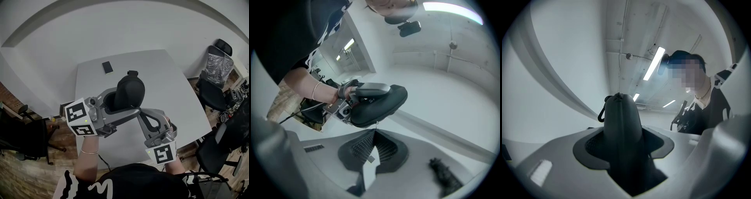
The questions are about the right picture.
What's the length of the vector from the spot at <657, 89> to the spot at <609, 86>? Report lengths in m.

2.35

I want to know how far the spot at <639, 74> is from the camera. Report lengths in m.

2.11

What depth would a depth sensor at the camera report for the spot at <657, 89>? Report lengths in m.

2.66

What is the depth value of the spot at <593, 76>? Report lengths in m.

1.08

Which is the closer of the two, the spot at <589, 109> or the spot at <609, 86>?

spot at <589, 109>

Please verify whether the lens is less than 0.6 m from the spot at <602, 60>.

no

Calculate the distance from the spot at <639, 74> to the spot at <589, 109>. Report lengths in m.

2.00

